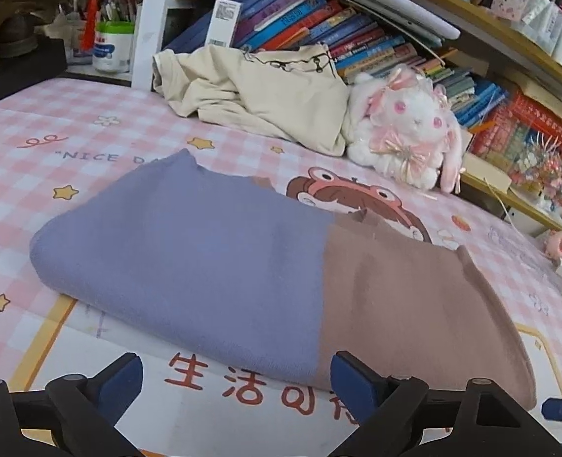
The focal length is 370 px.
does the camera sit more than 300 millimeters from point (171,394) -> no
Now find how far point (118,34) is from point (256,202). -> 502 millimeters
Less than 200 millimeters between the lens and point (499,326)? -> no
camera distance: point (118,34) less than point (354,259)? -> no
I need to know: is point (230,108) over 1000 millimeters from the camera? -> no
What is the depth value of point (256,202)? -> 343 millimeters
